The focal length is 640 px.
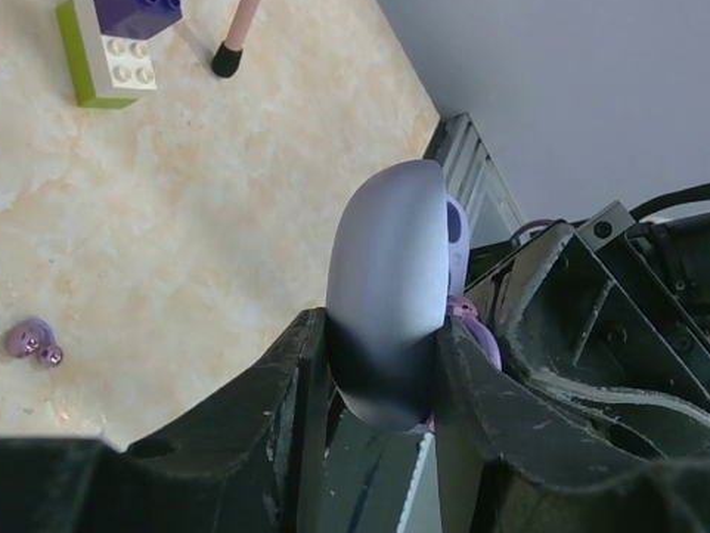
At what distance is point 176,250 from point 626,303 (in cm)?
31.9

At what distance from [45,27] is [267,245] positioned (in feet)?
0.713

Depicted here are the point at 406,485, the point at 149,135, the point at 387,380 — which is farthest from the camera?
the point at 406,485

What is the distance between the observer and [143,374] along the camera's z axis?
40.6 centimetres

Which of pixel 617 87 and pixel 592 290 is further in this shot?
pixel 617 87

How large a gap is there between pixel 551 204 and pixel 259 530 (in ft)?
3.036

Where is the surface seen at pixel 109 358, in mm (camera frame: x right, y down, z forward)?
(-147, 55, 390)

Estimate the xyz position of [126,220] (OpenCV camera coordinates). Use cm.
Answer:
(-14.7, -3.0, 41.6)

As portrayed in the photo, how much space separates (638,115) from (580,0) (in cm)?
16.9

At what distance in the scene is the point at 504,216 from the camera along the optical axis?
0.911 metres

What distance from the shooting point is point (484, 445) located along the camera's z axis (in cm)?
7.7

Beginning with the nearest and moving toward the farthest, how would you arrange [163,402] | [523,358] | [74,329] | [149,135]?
[523,358] < [74,329] < [163,402] < [149,135]

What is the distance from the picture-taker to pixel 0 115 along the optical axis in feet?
1.186

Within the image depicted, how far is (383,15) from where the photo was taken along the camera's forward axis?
74.3 centimetres

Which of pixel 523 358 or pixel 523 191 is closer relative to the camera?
pixel 523 358

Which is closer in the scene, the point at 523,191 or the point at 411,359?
the point at 411,359

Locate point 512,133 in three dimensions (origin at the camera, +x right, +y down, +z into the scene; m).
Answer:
(0.218, -0.184, 0.869)

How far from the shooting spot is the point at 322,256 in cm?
57.0

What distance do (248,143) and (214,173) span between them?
0.050 meters

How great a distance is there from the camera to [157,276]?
0.427 meters

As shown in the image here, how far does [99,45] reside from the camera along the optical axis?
38.3 cm

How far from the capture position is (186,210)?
0.457 m

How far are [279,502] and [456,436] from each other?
2.9cm
